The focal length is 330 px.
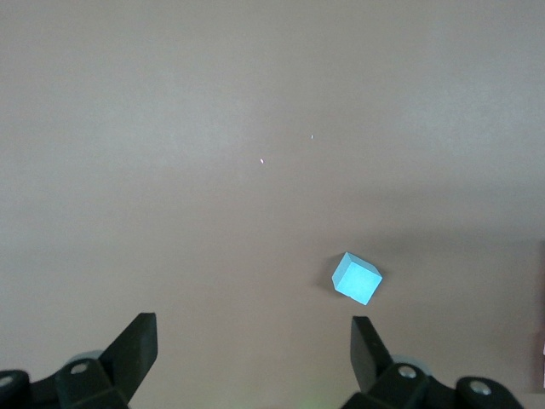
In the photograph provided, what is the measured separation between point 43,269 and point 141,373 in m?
0.666

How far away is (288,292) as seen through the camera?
64.2cm

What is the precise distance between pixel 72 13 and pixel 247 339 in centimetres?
68.3

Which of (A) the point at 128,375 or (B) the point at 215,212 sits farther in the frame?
(B) the point at 215,212

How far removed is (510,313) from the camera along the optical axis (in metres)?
0.629

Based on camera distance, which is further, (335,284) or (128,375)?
(335,284)

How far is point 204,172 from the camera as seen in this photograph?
0.612 m

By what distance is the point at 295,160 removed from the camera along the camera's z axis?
1.974 ft

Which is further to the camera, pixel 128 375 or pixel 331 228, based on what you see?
pixel 331 228

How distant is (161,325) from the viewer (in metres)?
0.664

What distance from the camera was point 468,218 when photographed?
0.604 m

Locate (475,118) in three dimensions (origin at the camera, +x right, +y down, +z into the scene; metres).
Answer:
(0.353, -0.157, 0.577)

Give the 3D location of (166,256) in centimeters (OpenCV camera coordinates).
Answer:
(-21.1, 9.5, 64.1)

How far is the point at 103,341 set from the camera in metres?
0.676

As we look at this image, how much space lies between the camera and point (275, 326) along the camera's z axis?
0.654m

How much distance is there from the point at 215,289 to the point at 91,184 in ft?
1.019

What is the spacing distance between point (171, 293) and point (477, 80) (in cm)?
68.5
